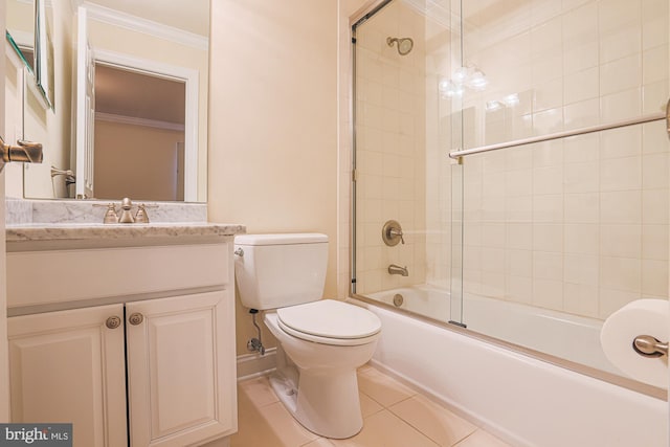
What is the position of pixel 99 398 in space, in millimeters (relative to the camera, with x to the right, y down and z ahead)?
(-588, 437, 802)

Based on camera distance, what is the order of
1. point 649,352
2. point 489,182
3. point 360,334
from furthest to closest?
point 489,182 > point 360,334 > point 649,352

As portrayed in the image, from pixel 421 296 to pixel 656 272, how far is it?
3.22ft

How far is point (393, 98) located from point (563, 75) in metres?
0.87

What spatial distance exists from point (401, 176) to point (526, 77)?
0.84m

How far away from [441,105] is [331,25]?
0.80m

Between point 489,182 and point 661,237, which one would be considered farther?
point 489,182

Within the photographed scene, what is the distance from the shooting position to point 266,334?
5.47 feet

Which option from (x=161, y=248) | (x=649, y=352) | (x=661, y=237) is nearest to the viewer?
(x=649, y=352)

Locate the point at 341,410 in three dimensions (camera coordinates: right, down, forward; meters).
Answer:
(0.03, 0.69, 1.18)

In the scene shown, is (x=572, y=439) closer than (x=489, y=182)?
Yes

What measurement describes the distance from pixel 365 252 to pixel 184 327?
122 cm

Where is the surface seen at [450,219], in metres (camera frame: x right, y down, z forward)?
(0.68, -0.02, 1.88)

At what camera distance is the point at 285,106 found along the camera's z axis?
1.71 metres

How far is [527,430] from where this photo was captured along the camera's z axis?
109cm

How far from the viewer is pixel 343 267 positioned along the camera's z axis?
194 cm

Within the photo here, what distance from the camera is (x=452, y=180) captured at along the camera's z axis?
187 cm

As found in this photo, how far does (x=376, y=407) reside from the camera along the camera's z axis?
136 centimetres

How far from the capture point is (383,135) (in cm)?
195

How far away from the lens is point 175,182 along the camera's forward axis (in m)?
1.43

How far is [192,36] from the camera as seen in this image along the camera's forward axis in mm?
1448

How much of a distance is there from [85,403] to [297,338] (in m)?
0.59
